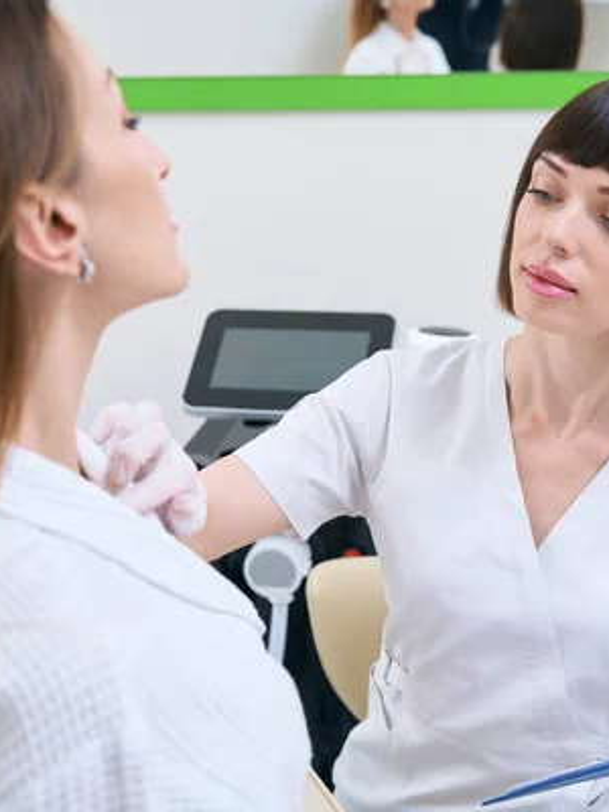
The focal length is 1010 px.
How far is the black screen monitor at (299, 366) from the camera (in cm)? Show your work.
Edge pixels: (198, 340), (391, 345)
True size ≈ 29.0 cm
Apparent size = √((391 - 198)² + (345 - 340)²) = 193 px
Depth = focal length × true size / apparent size = 1010 × 29.0 / 193 = 151.8 cm
